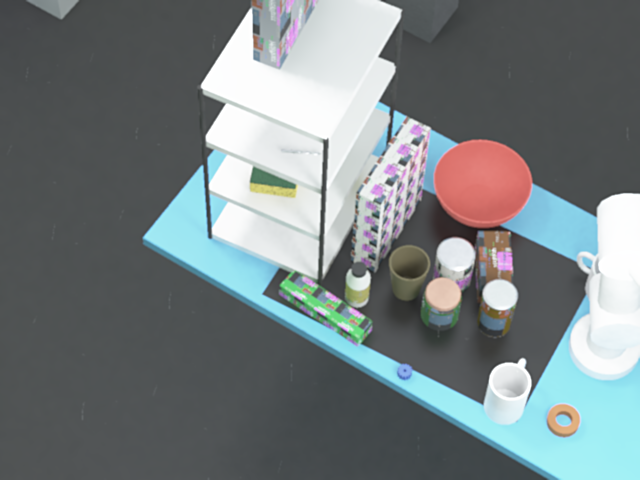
### What's the z-distance of the box @ (492,259) from the camera?
3.37 meters

### Please tell me the depth of the mug @ (507,393) as seen from the camera.
3.29 meters

### Depth of the point at (563,427) from the viewer?
3.24 meters

### At what distance from the camera does the cup @ (408,271) appear?
3.41 meters

### How far from the camera would you say the point at (155,237) is?
3.46 meters

### Let me know the depth of the point at (543,181).
4.53 meters

### Please estimate how far the cup @ (408,271) lies from the point at (155,237).
0.52 meters

### What distance separates the point at (407,17) from the camera?
4.71 meters

